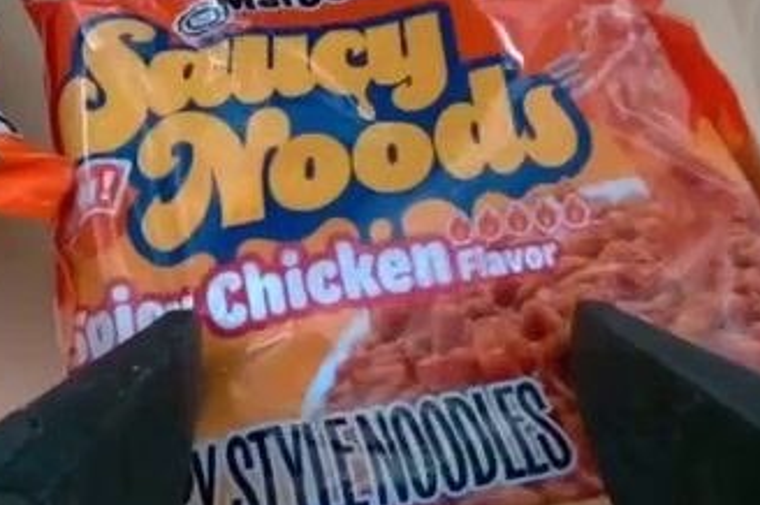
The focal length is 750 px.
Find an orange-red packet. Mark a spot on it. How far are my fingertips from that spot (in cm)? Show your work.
Where the fingertips would meet: at (371, 354), depth: about 10.9 cm
Orange-red packet: at (402, 158), depth: about 12.2 cm
Ahead = object depth - fingertip depth = 12.2 - 10.9 = 1.3 cm
Right of the fingertips: about 0.6 cm
Down from the fingertips: about -2.9 cm
Distance = sqrt(ahead^2 + right^2 + down^2) = sqrt(1.3^2 + 0.6^2 + (-2.9)^2) = 3.2 cm
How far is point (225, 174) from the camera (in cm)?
11.9
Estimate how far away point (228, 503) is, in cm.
10.1
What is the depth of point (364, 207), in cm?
11.8
